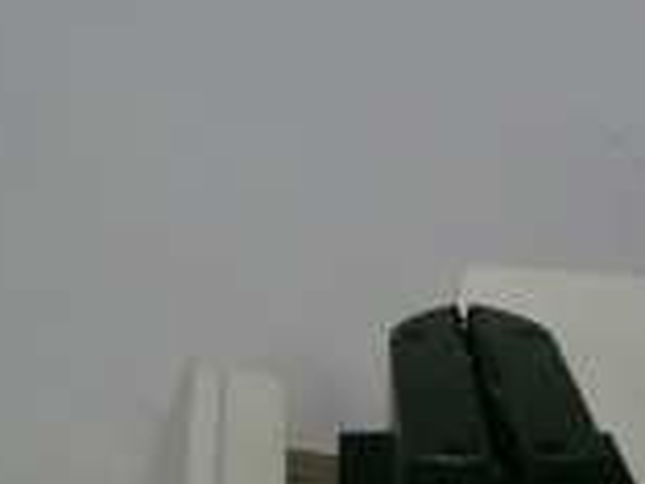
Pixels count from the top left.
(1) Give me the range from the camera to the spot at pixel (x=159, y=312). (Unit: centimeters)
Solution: 20.1 centimeters
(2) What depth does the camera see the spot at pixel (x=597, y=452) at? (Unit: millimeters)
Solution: 73 millimeters
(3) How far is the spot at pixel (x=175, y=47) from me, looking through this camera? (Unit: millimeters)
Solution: 266 millimeters
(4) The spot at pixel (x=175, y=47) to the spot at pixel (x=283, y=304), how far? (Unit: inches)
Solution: 4.0 inches
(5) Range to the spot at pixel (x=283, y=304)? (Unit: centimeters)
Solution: 19.8 centimeters
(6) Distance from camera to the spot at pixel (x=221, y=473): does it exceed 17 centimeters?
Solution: no
